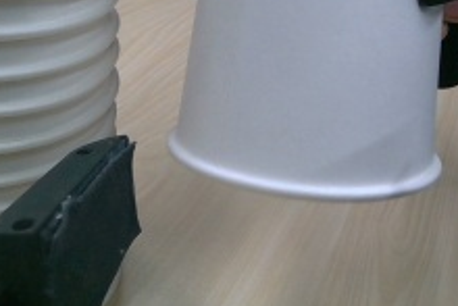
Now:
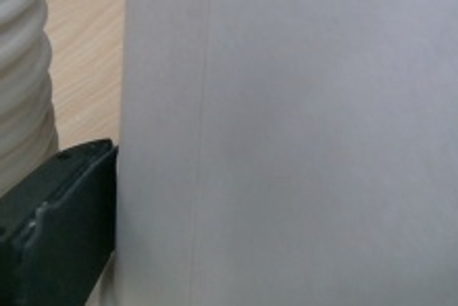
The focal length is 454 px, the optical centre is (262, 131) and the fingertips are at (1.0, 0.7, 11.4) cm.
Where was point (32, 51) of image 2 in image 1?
[104, 81]
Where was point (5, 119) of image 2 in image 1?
[82, 136]
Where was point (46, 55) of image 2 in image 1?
[112, 85]
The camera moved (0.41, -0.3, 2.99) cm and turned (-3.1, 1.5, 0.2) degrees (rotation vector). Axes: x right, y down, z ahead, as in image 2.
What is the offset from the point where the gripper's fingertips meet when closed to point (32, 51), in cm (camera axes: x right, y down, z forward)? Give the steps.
Same point in image 1: (104, 81)
Lens distortion: small
Corrected for the turn = (104, 81) rotated by (3.1, -1.5, -0.2) degrees = (89, 56)
Parallax in x = 89 - 32 = 57 px
Pixels from centre = 89 - 262 = -173 px
Depth = (focal length * move right - pixels from centre * move ahead) / parallax = (454 * 0.41 - (-173) * 2.99) / 57 = (186.14 - (-517.27)) / 57 = 703.41 / 57 = 12.3 cm
Right of the camera = (x - centre x) * depth / focal length = (32 - 262) * 12.3 / 454 = -6.2 cm
Down from the camera = (y - centre y) * depth / focal length = (51 - 131) * 12.3 / 454 = -2.2 cm
Offset = (right, down, depth) - fingertips = (-6.2, -2.2, 12.3) - (1.0, 0.7, 11.4) = (-7.2, -2.9, 0.9) cm
Between the fingers? no
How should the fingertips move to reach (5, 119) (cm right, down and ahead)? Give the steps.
Same point in image 1: (82, 136)
Lens distortion: small
Corrected for the turn = (82, 136) rotated by (3.1, -1.5, -0.2) degrees = (68, 112)
Parallax in x = 68 - 5 = 63 px
Pixels from centre = 68 - 262 = -194 px
Depth = (focal length * move right - pixels from centre * move ahead) / parallax = (454 * 0.41 - (-194) * 2.99) / 63 = (186.14 - (-580.06)) / 63 = 766.2 / 63 = 12.2 cm
Right of the camera = (x - centre x) * depth / focal length = (5 - 262) * 12.2 / 454 = -6.9 cm
Down from the camera = (y - centre y) * depth / focal length = (119 - 131) * 12.2 / 454 = -0.3 cm
Offset = (right, down, depth) - fingertips = (-6.9, -0.3, 12.2) - (1.0, 0.7, 11.4) = (-7.9, -1.0, 0.8) cm
Between the fingers? no
